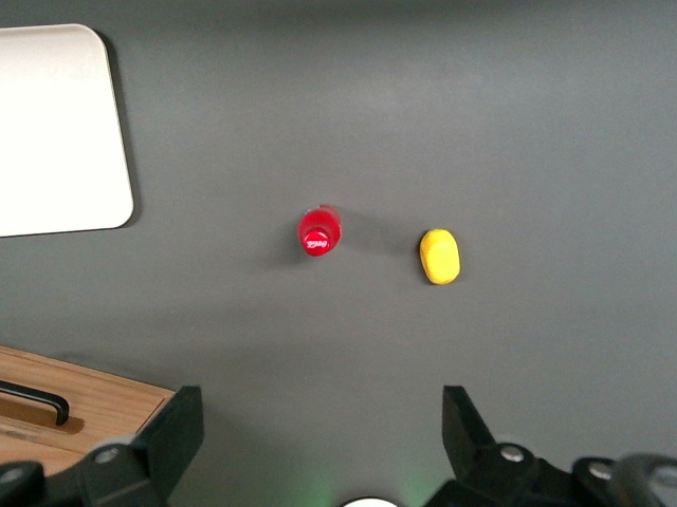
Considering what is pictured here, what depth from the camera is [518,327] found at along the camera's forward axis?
0.63 m

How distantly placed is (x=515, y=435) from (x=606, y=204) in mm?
396

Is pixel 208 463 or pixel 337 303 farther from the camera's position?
pixel 208 463

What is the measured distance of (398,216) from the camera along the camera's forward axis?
591mm

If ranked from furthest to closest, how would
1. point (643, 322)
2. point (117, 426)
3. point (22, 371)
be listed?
point (643, 322) → point (22, 371) → point (117, 426)

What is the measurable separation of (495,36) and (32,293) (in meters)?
0.76

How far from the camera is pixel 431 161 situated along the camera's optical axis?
0.58 metres

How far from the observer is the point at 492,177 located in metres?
0.58

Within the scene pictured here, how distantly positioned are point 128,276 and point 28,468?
0.54m

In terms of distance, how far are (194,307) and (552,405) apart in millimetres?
591

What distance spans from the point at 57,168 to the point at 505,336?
0.70 meters

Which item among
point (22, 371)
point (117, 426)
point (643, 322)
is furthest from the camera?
point (643, 322)

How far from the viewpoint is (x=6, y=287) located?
0.59 meters

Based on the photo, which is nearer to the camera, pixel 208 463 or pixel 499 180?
pixel 499 180

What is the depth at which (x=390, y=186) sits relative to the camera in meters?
0.58

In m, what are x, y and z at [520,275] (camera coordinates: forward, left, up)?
(0.615, -0.269, -0.032)

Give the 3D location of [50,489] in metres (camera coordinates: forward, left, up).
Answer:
(0.096, 0.069, -0.056)

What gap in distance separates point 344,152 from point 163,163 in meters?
0.25

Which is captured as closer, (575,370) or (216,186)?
(216,186)

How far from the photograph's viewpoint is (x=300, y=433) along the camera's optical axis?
0.66m

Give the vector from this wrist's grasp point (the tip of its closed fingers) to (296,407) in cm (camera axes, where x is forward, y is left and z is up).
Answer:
(49.1, 6.4, -19.0)

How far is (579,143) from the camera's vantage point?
580 mm

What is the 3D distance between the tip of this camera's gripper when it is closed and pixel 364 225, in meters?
0.45

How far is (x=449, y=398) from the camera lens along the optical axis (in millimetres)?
124

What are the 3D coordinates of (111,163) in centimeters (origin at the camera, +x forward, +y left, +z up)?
(56.3, 32.2, 12.7)

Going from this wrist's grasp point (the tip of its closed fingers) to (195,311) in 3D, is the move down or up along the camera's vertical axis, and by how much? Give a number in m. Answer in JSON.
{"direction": "down", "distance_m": 0.032}

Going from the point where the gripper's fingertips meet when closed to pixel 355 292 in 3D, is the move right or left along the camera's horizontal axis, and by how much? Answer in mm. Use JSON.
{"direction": "right", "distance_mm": 29}
